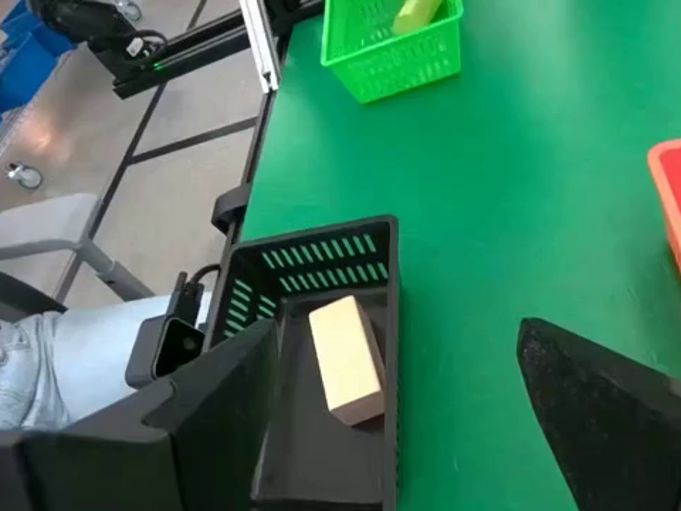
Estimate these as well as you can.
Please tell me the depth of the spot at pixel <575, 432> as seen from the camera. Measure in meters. I'd say 0.081 meters.
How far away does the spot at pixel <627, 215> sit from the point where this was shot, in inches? The spot at pixel <627, 215> sits about 10.0 inches away.
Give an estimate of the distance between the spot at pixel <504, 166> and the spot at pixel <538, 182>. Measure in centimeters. I get 2.7 centimeters.
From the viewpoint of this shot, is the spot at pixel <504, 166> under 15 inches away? Yes.
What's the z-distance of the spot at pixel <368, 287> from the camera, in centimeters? Around 29.6 centimeters.
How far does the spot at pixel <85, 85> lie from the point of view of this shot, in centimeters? Roughly 328.4 centimeters from the viewpoint.
